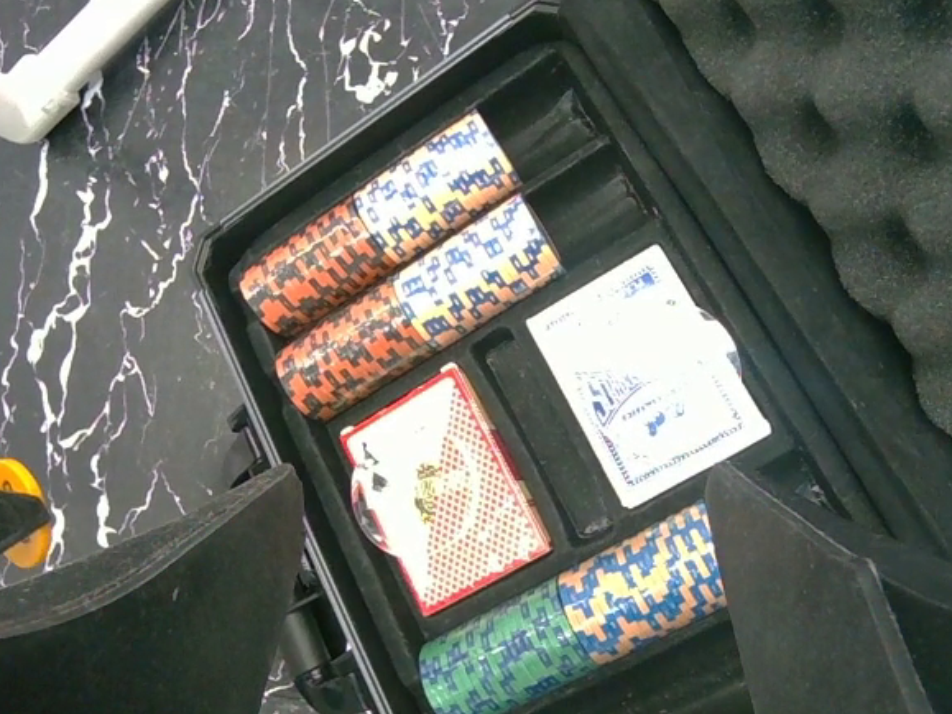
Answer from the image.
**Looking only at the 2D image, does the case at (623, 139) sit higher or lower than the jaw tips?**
In the 2D image, the case at (623, 139) appears higher than the jaw tips.

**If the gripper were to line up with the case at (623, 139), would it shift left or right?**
Right, no doubt.

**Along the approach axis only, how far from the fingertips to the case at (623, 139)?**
Looks like 18.3 cm.

